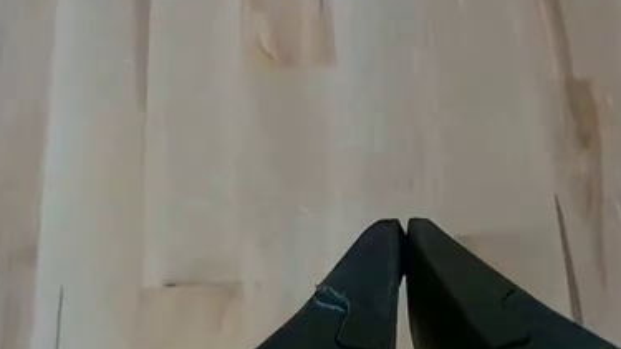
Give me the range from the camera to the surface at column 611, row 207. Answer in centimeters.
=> 21.2 cm
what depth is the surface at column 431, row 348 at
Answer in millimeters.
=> 84 mm
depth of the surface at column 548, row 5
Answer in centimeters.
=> 23.3 cm
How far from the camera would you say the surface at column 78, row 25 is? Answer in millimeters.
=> 263 mm
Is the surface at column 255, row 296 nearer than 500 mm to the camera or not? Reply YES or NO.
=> YES
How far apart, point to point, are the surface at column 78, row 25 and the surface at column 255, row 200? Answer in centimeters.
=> 12.3 cm
